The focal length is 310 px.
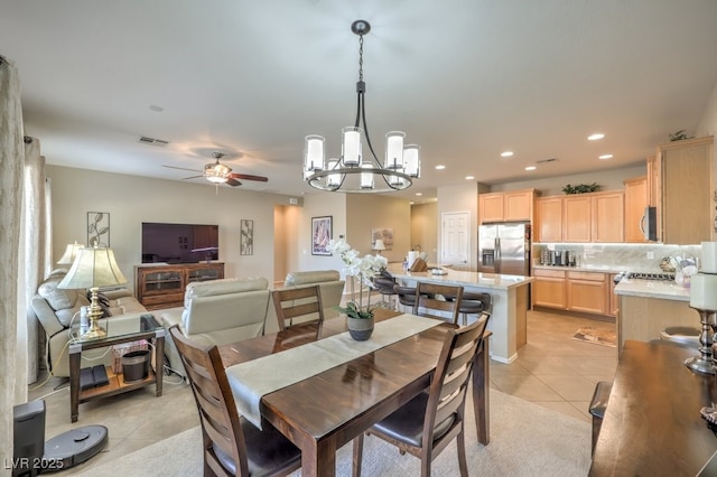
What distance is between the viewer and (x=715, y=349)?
1.36 meters

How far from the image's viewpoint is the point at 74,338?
263 centimetres

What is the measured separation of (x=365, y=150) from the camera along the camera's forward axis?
437 centimetres

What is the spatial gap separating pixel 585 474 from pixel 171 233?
23.3 ft

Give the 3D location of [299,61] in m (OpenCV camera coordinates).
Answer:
(-0.41, -1.25, 2.19)

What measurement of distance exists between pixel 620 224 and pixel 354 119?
16.5 ft

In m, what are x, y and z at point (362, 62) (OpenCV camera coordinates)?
(0.03, -1.24, 2.20)

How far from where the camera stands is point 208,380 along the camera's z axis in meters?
1.19

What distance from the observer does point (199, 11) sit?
1718 mm

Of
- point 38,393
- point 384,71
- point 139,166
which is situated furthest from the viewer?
point 139,166

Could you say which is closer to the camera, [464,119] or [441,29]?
[441,29]

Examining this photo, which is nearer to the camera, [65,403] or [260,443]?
[260,443]

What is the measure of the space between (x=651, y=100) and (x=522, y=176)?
3335mm

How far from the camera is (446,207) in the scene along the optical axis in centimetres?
715

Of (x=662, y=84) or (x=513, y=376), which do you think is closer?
(x=662, y=84)

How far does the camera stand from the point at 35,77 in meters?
2.41

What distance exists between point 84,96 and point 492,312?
459cm

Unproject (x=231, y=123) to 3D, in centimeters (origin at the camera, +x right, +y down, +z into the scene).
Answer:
(-137, -123, 336)

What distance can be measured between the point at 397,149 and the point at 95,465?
282 centimetres

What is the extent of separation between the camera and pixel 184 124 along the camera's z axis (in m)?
3.38

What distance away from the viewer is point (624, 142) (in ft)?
13.1

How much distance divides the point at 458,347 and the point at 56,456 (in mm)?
2535

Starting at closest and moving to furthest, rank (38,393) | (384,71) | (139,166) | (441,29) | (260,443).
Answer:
1. (260,443)
2. (441,29)
3. (384,71)
4. (38,393)
5. (139,166)
